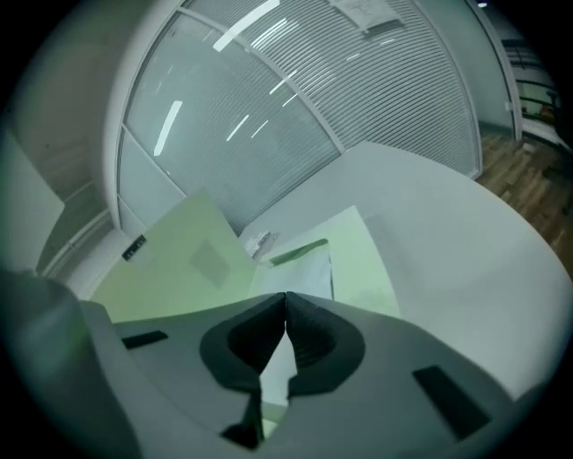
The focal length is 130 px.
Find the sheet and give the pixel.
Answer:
[300,270]

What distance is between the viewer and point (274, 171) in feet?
2.629

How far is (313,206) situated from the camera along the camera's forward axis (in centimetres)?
46.2

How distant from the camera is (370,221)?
0.240 m

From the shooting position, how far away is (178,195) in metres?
1.010

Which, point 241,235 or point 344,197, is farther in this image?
point 241,235

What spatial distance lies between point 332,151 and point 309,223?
533mm

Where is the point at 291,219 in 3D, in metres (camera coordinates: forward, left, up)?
(0.527, -0.021, 0.035)

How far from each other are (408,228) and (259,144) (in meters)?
0.809

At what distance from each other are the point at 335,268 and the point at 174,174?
1322mm

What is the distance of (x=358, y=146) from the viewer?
57.1 cm

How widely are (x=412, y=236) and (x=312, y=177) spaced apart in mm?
632

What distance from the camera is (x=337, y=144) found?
646 millimetres

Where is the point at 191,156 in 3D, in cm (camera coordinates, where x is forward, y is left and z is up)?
(79.0, 68.1, 51.4)

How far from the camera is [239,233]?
116.5 centimetres

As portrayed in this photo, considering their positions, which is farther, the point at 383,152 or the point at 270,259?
the point at 383,152

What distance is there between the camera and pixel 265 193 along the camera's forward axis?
35.44 inches

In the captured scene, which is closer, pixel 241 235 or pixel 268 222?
pixel 268 222
